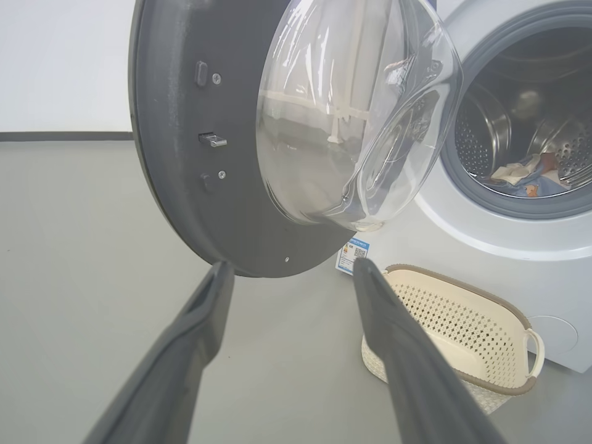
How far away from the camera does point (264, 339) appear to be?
24.69 inches

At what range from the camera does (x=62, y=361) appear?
0.554m

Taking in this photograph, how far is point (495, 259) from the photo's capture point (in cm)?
56.6

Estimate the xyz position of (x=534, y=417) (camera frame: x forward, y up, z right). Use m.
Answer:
(0.506, -0.342, 0.417)

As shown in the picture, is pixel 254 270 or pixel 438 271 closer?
pixel 254 270

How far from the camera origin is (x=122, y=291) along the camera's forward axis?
710 millimetres

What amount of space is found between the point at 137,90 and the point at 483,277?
653 mm

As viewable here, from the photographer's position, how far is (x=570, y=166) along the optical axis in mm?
549

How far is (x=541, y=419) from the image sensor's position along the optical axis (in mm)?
503

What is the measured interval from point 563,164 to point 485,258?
248mm

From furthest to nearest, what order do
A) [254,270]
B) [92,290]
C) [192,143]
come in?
[92,290] → [254,270] → [192,143]

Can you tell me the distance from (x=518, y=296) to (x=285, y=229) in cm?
51.1

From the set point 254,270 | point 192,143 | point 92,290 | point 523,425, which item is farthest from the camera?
point 92,290

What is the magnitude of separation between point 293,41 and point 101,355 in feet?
2.085

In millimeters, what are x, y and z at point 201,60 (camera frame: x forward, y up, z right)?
(194, 106, -61)

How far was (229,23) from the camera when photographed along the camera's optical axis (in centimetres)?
19.8

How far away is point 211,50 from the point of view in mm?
197

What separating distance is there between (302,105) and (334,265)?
2.093ft

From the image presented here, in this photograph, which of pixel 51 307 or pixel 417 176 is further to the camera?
pixel 51 307

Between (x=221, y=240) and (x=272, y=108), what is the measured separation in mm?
128

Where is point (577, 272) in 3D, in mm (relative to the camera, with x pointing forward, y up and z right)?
(500, -89, 488)

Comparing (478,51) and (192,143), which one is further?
(478,51)

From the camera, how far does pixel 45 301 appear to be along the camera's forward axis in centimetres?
66.9
